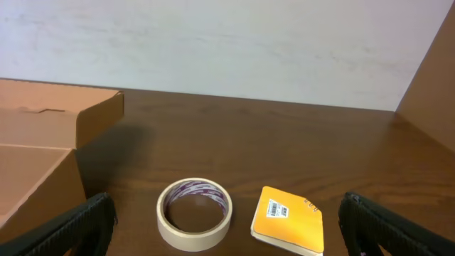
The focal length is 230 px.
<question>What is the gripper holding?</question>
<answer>The gripper isn't holding anything.</answer>
<question>How far is the container at (x=39, y=167) from the end of the gripper fingers? (Unit: cm)</question>
<answer>My estimate: 23.2 centimeters.</answer>
<question>Would the hand remain short of the yellow notepad at (x=288, y=220) following a 30 centimeters forward move along its axis?</question>
<answer>no</answer>
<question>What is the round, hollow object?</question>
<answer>A roll of tape</answer>
<question>sideways and vertical correction to aim the gripper at the yellow notepad at (x=288, y=220)? (Unit: cm)</question>
<answer>Move the gripper 7.6 centimeters to the right and 14.8 centimeters down.</answer>
<question>In the image, to point at the tape roll at (x=195, y=212), up or down for the end effector?</question>
<answer>Go down.</answer>
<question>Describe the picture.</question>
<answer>A white ring-shaped roll of tape and a yellow-and-white block with a barcode label lie on a dark brown surface, with cardboard at the sides, a pale wall behind and two dark gripper fingers at the bottom.</answer>
